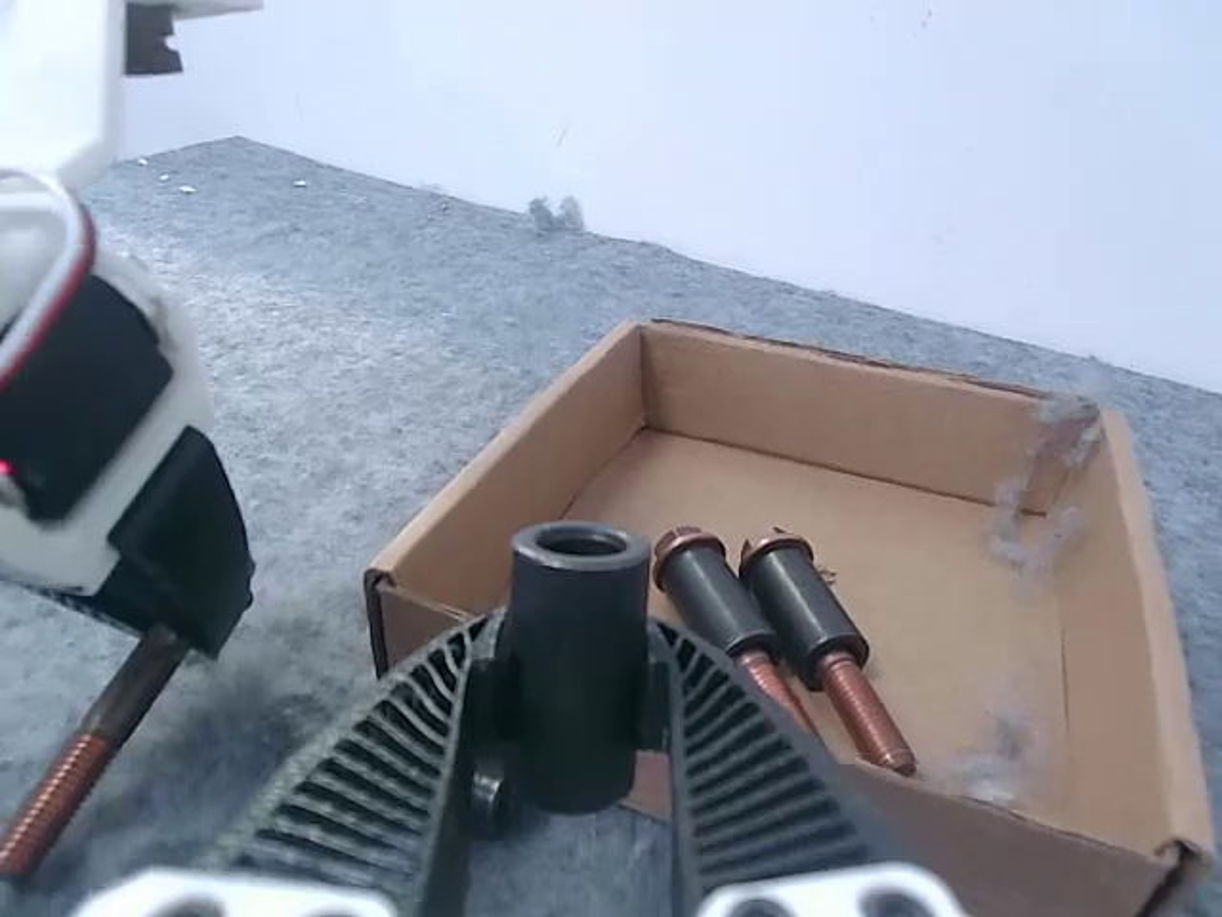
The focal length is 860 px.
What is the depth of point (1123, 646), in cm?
19.9
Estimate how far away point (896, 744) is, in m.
0.194
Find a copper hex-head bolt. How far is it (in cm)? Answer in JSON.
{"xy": [825, 648], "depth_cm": 21.3}
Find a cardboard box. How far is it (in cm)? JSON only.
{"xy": [732, 434], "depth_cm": 31.9}
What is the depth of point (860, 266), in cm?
46.5
